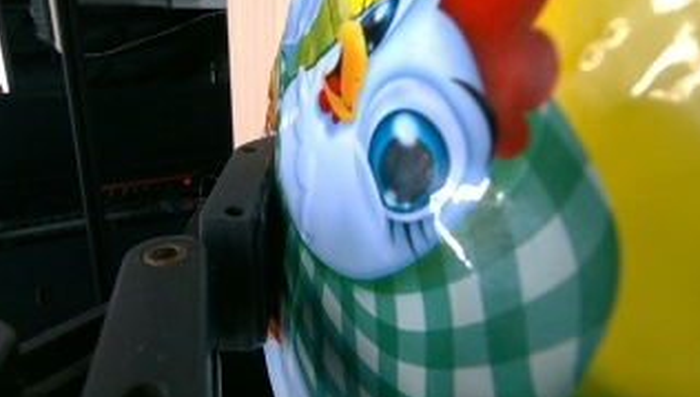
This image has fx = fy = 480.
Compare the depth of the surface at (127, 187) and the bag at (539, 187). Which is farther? surface at (127, 187)
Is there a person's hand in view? No, there's no hand in view.
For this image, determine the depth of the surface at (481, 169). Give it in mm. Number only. 55
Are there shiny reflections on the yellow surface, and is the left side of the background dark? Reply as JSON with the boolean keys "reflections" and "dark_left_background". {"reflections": true, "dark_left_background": true}
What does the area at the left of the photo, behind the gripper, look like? It's very dark, with black equipment and a small red light.
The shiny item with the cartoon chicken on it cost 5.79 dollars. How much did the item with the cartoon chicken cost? 5.79 dollars
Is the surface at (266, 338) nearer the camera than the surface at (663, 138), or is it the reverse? surface at (663, 138)
